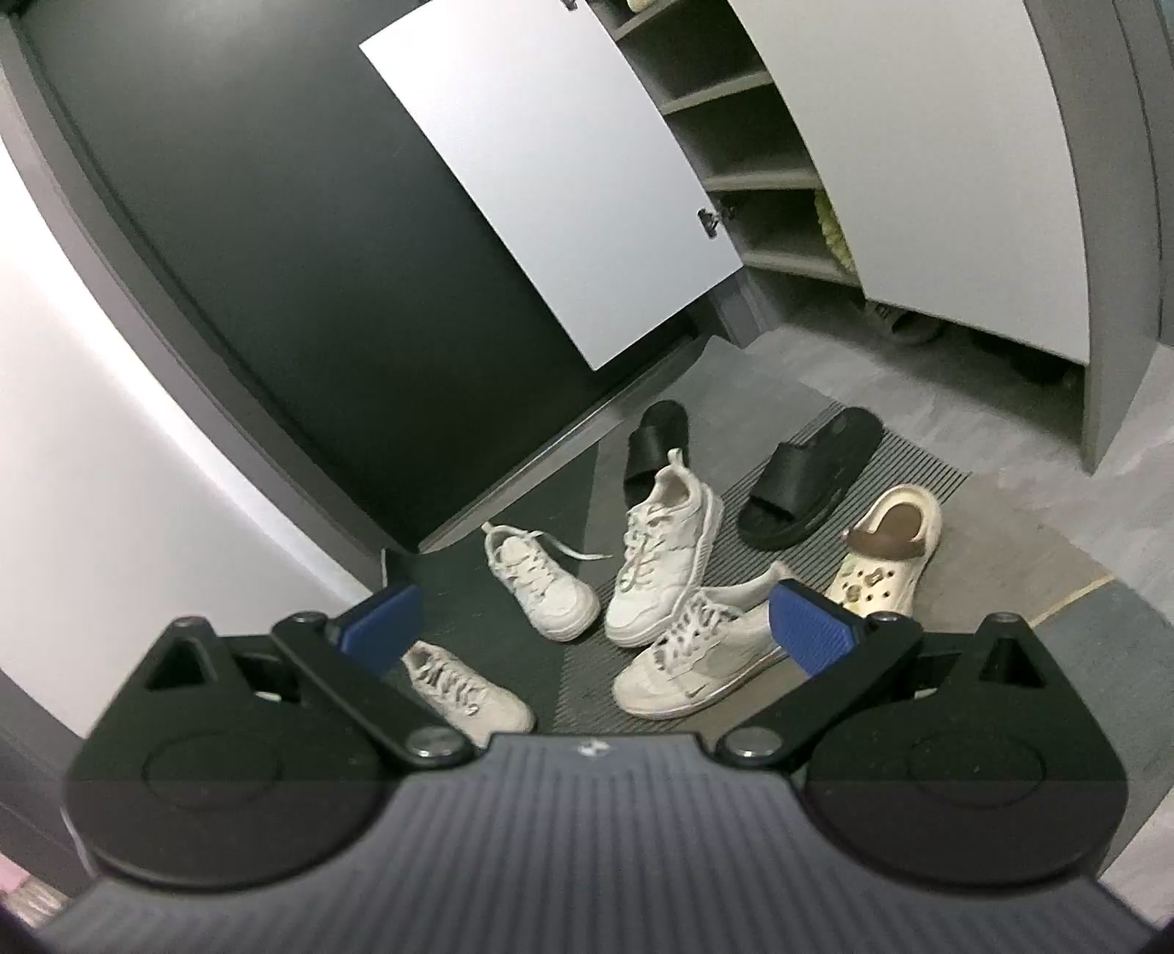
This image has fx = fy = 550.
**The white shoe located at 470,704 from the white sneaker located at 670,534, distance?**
Roughly 0.387 m.

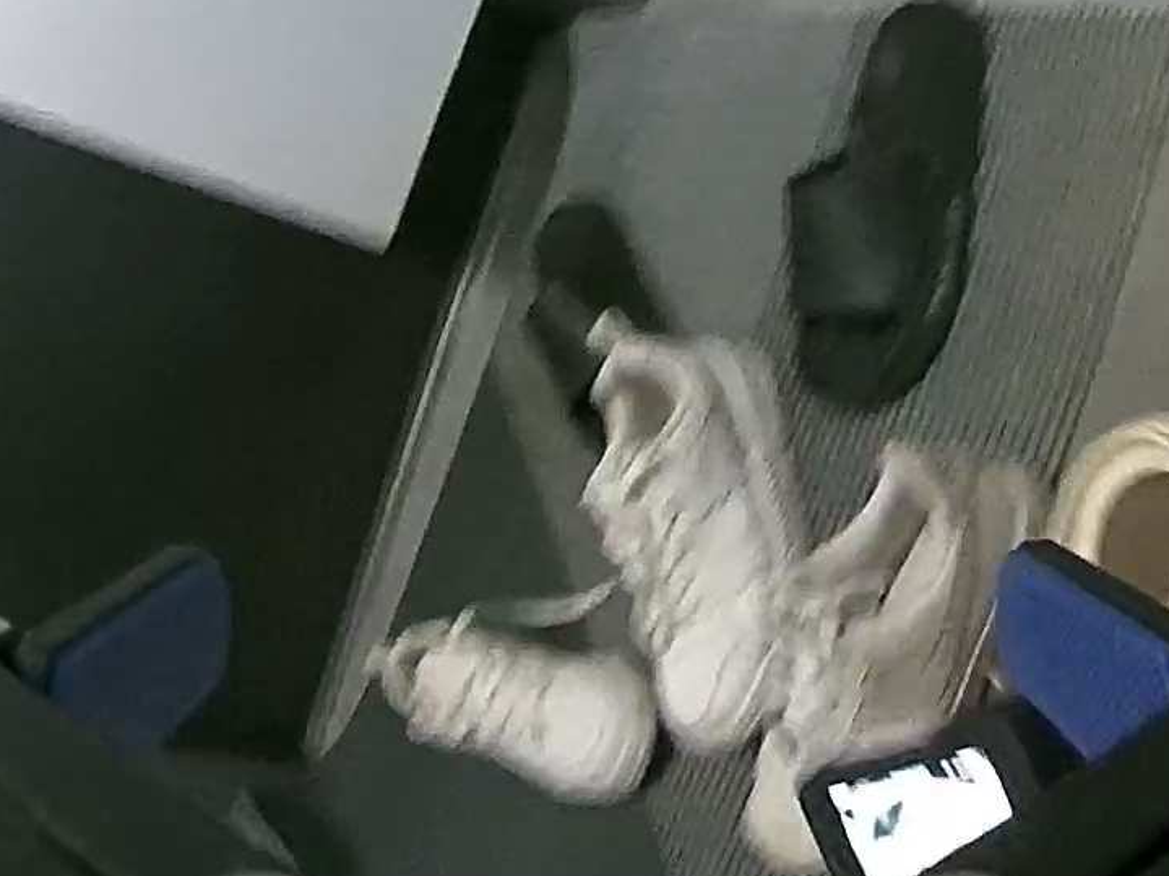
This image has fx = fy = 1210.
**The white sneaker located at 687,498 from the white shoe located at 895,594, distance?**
Roughly 0.198 m.

